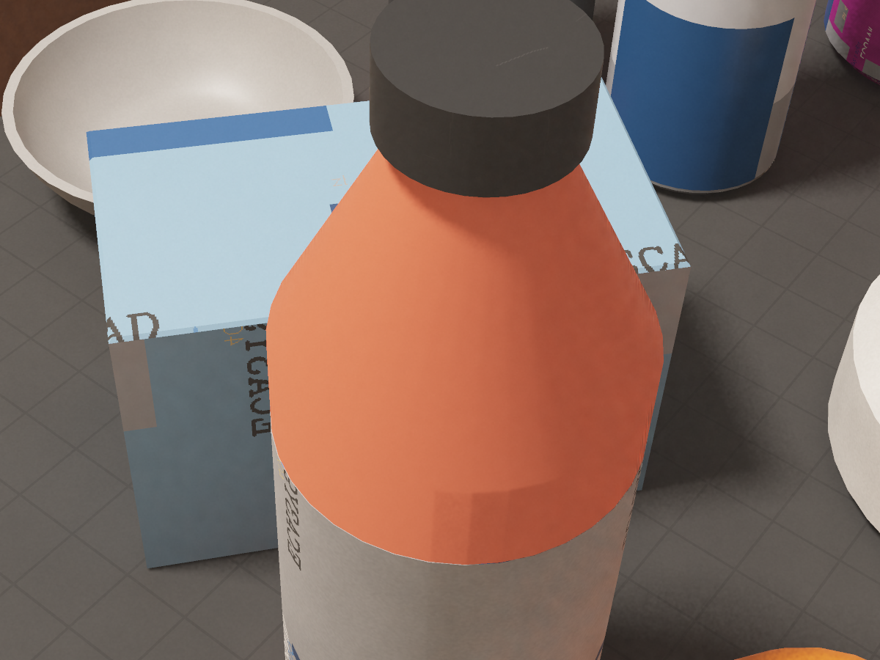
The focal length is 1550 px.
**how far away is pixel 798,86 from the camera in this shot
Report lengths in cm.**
I'd estimate 48.6 cm.

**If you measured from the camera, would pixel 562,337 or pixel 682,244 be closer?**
The nearer one is pixel 562,337.

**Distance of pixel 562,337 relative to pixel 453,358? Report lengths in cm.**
I get 1.6 cm.

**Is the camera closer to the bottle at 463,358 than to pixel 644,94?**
yes

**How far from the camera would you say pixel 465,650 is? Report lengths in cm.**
24.7 cm or so.

